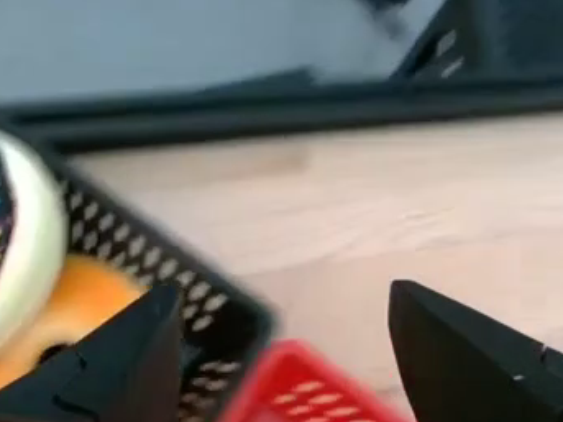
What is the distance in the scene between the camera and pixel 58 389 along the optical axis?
0.06m

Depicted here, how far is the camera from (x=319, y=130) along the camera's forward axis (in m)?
0.27

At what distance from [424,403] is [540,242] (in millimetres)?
210

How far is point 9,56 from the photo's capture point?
3.891 feet

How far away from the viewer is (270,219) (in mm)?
245

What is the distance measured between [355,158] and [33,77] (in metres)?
1.13

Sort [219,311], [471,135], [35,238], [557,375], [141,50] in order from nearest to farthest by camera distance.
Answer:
[557,375] < [35,238] < [219,311] < [471,135] < [141,50]

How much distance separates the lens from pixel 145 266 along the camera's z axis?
7.24 inches

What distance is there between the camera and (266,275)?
0.772 feet

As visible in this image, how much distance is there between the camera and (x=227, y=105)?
24.3cm

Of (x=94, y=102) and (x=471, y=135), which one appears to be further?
(x=471, y=135)

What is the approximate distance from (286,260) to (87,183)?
0.323 ft

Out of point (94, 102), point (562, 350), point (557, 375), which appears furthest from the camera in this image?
point (562, 350)

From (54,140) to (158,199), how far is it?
5.1 cm

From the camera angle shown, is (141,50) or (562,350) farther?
(141,50)

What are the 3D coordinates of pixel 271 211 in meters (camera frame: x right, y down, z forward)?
(-0.005, 0.000, 0.247)

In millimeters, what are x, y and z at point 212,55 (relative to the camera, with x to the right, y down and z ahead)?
(-175, -389, 1314)

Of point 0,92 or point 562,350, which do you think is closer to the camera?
point 562,350

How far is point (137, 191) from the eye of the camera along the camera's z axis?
23.5cm

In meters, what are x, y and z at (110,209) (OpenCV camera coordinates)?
(-0.058, -0.001, 0.177)

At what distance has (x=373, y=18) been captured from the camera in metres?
1.48

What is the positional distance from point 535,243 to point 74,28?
1.26 m
